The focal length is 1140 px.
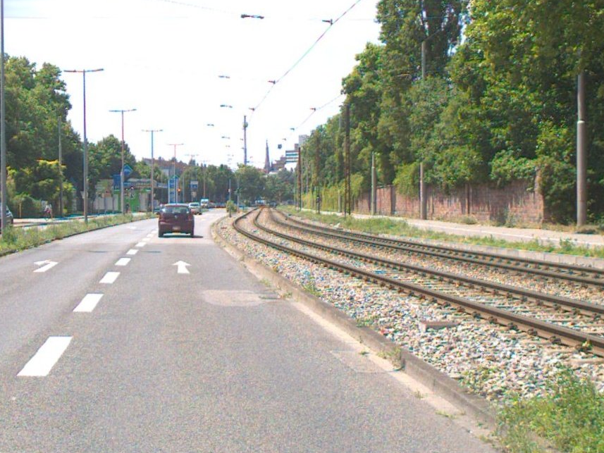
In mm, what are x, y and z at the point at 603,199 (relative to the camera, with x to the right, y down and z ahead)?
(11415, -998, 44708)

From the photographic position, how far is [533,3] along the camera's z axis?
114 ft

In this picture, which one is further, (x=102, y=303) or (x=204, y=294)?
(x=204, y=294)

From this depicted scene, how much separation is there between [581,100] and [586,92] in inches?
172

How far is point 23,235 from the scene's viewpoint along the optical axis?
39.2 meters

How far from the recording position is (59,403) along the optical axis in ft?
28.0

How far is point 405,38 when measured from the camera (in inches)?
2809

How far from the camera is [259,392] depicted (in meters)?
9.32

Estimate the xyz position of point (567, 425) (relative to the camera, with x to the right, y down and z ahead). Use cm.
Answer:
(159, 114, 710)

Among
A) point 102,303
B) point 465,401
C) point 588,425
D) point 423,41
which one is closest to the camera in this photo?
point 588,425

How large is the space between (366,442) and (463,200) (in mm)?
54540

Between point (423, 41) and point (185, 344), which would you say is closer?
point (185, 344)

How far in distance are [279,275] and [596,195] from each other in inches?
987

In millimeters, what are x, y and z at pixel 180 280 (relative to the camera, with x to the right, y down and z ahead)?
(-2409, 1037, 22591)

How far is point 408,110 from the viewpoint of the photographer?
237 ft

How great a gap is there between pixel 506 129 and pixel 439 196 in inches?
745

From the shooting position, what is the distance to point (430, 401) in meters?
8.99

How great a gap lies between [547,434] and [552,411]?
313 millimetres

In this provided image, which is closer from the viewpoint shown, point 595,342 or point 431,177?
point 595,342

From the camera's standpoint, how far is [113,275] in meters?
23.9

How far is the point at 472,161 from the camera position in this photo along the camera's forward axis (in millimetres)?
51700

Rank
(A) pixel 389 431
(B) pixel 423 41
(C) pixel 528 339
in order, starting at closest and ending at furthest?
1. (A) pixel 389 431
2. (C) pixel 528 339
3. (B) pixel 423 41

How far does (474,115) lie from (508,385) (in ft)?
146
